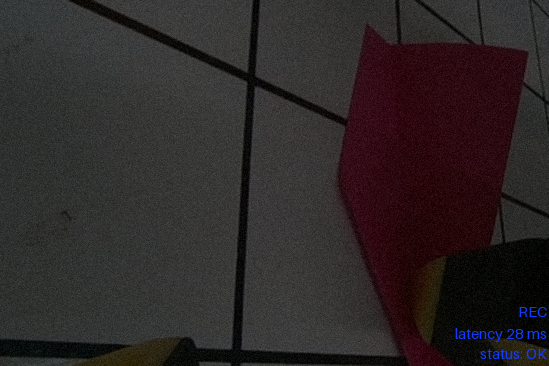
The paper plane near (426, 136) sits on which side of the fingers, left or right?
right
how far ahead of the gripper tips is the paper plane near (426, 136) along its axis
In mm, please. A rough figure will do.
188
